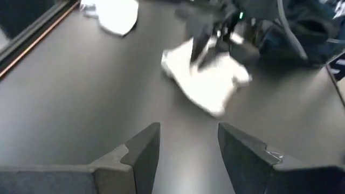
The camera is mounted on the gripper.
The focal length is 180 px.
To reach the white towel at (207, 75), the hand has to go right.
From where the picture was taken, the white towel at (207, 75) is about 36.8 cm away.
